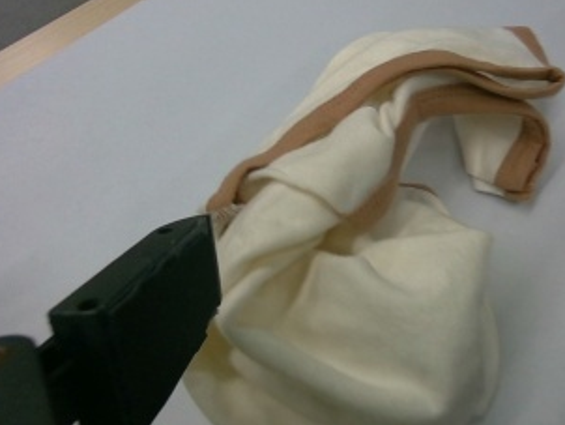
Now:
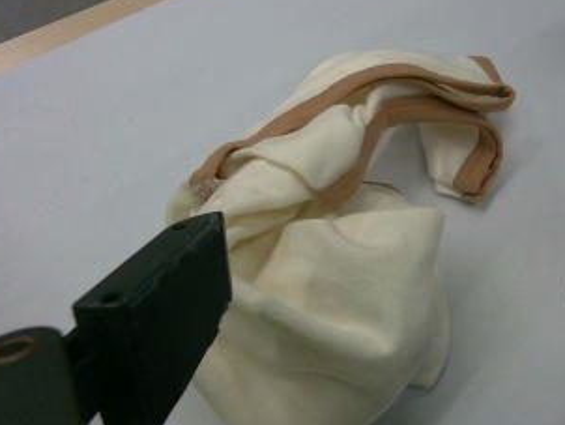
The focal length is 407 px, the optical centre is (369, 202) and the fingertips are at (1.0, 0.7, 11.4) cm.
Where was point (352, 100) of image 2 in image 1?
[378, 96]
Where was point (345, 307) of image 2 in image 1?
[386, 360]
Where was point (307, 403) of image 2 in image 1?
out of view
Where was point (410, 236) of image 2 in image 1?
[455, 272]
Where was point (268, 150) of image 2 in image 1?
[288, 172]
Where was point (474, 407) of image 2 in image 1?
out of view
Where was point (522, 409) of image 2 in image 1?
out of view
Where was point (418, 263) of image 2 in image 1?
[466, 305]
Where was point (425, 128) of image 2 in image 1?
[461, 117]
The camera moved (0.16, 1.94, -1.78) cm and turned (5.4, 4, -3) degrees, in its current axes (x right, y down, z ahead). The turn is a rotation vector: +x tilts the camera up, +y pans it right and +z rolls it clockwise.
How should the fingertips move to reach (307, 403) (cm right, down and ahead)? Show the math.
Match in image 1: out of view, so can't triangulate
Depth ≈ 11.9 cm
Right of the camera = (x - centre x) × depth / focal length = (307 - 369) × 11.9 / 407 = -1.8 cm
Down from the camera = (y - centre y) × depth / focal length = (403 - 202) × 11.9 / 407 = 5.9 cm
From the fingertips = (right, down, depth) - fingertips = (-1.8, 5.9, 11.9) - (1.0, 0.7, 11.4) = (-2.8, 5.2, 0.5) cm
Between the fingers? no
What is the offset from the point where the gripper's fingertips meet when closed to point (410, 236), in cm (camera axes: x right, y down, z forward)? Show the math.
Match in image 1: (455, 272)
Lens distortion: small
Without the rotation = (455, 272) rotated by (-5.4, -4, 3) degrees = (422, 315)
Shift in y = 315 - 236 = 79 px
Pixels from centre = 315 - 202 = 113 px
Depth = (focal length × move down - pixels from centre × move ahead) / shift = (407 × 1.94 - 113 × (-1.78)) / 79 = (789.58 - (-201.14)) / 79 = 990.72 / 79 = 12.5 cm
Right of the camera = (x - centre x) × depth / focal length = (410 - 369) × 12.5 / 407 = 1.3 cm
Down from the camera = (y - centre y) × depth / focal length = (236 - 202) × 12.5 / 407 = 1.0 cm
From the fingertips = (right, down, depth) - fingertips = (1.3, 1.0, 12.5) - (1.0, 0.7, 11.4) = (0.3, 0.3, 1.1) cm
Between the fingers? maybe
